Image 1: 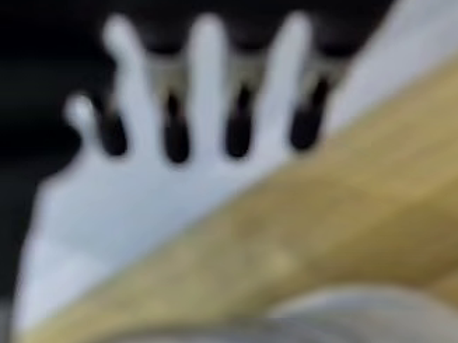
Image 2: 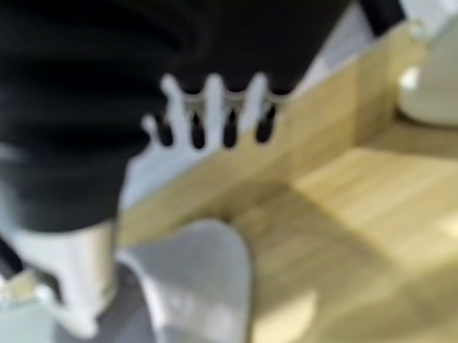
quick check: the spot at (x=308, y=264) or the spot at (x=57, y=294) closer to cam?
spot at (x=57, y=294)

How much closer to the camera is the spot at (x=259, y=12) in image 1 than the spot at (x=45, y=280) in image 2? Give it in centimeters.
3.8

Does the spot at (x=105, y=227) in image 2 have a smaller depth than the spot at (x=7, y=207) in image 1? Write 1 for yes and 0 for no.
0

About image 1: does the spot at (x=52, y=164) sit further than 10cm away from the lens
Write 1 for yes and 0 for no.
0

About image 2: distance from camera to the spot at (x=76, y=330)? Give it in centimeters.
16.0

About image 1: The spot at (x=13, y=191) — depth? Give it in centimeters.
6.5

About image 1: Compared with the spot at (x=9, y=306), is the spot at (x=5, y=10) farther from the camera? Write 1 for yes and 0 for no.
0

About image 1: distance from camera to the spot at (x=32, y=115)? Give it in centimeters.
6.2

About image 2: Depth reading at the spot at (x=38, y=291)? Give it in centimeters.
12.7

